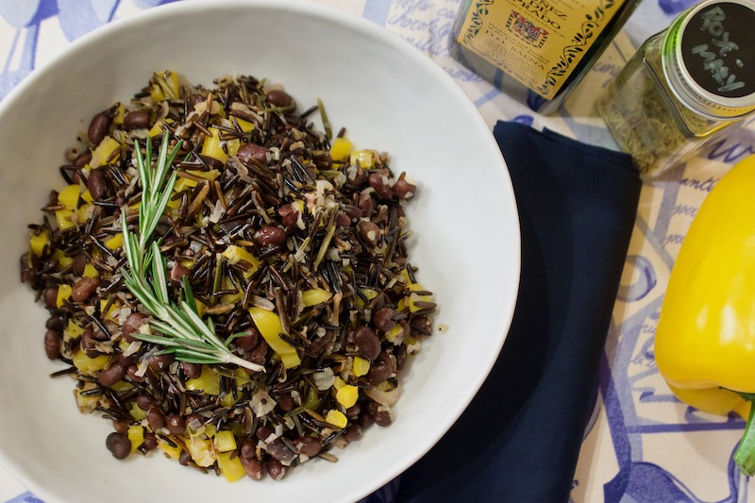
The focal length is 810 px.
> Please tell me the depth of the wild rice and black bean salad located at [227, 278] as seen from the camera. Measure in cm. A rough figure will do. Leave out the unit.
39
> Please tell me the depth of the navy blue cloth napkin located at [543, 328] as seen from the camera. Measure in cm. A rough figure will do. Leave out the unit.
45
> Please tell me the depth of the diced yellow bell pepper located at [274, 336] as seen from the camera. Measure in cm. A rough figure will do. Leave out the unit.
38
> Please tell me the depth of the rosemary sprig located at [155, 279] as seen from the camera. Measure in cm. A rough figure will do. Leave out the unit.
37
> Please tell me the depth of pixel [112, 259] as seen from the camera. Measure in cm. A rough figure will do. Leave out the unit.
40
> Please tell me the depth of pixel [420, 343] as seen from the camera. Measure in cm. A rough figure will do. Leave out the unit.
44
